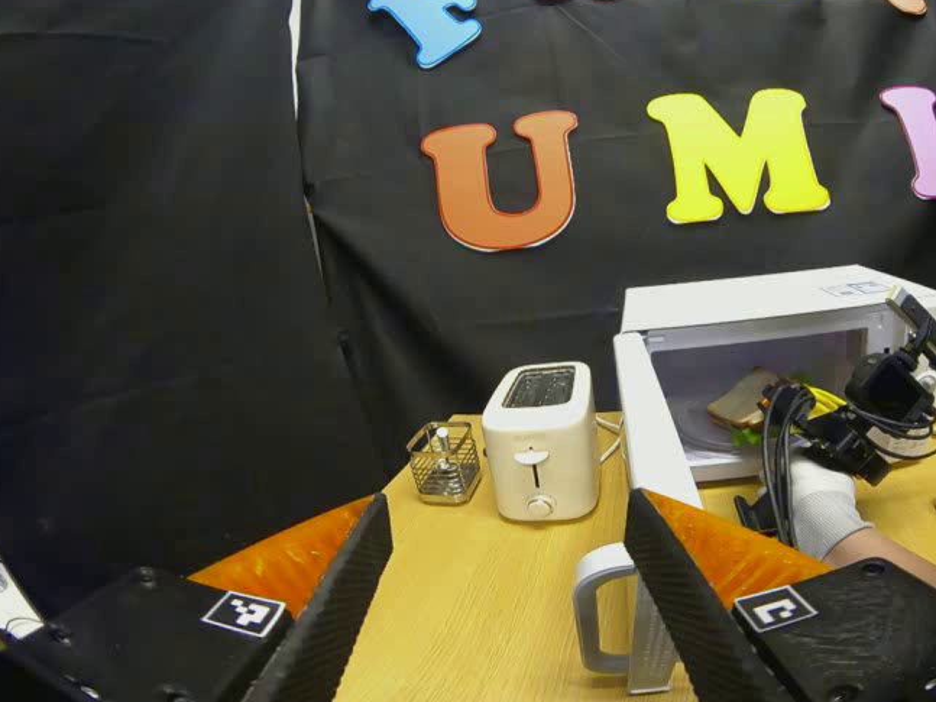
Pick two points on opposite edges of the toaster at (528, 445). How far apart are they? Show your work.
Physical span: about 13.0 cm
Edge pixels: (485, 450), (598, 438)
Span in the image = sqrt((598 - 485)^2 + (450 - 438)^2) = 114 px
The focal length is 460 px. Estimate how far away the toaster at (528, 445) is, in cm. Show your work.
Distance = focal length * physical span / span in the image = 460 * 13.0 / 114 = 52.5 cm
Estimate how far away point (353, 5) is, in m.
0.84
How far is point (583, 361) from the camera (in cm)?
89.3
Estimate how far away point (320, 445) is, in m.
0.85
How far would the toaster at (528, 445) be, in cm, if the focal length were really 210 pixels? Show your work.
Distance = focal length * physical span / span in the image = 210 * 13.0 / 114 = 23.9 cm
